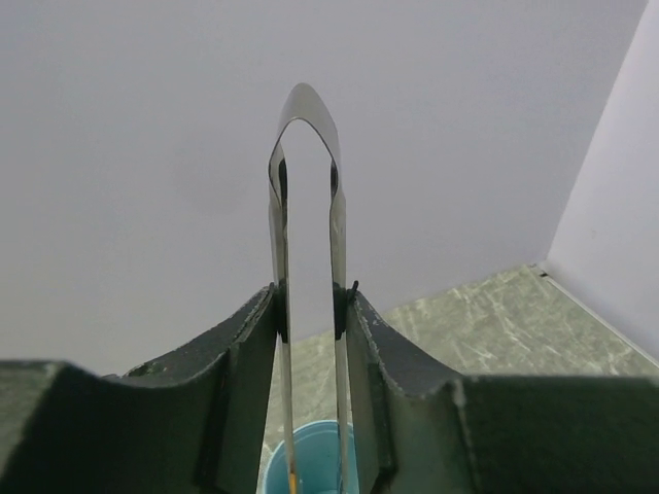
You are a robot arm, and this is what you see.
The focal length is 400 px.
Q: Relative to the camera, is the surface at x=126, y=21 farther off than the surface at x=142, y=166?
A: nope
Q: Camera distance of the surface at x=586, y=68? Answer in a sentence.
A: The depth of the surface at x=586, y=68 is 54cm.
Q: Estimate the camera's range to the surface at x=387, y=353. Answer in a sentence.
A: Seen from the camera, the surface at x=387, y=353 lies at a depth of 9cm.
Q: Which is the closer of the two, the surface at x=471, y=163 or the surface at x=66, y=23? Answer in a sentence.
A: Between the surface at x=471, y=163 and the surface at x=66, y=23, the one closer to the camera is the surface at x=66, y=23.
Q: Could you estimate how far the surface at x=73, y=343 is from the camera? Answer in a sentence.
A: The z-distance from the camera to the surface at x=73, y=343 is 49cm.
